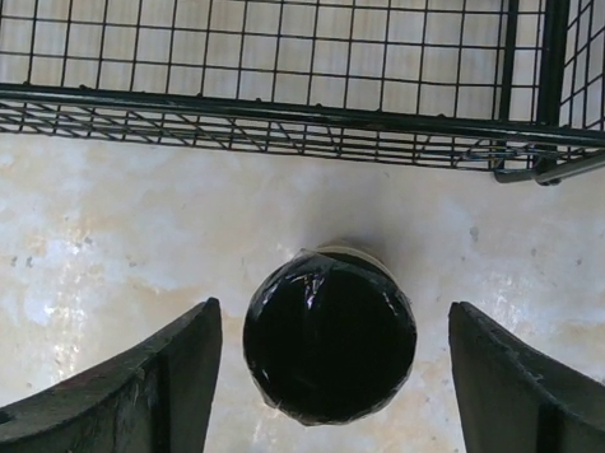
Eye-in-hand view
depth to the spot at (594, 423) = 0.069 m.
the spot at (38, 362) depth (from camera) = 0.250 m.
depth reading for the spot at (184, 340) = 0.115 m.
